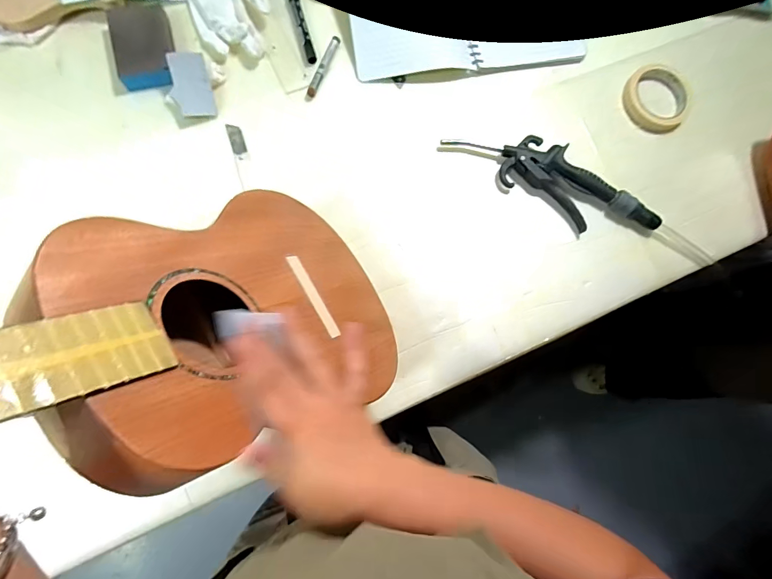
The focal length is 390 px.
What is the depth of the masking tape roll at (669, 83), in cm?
58.1
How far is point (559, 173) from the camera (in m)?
0.52
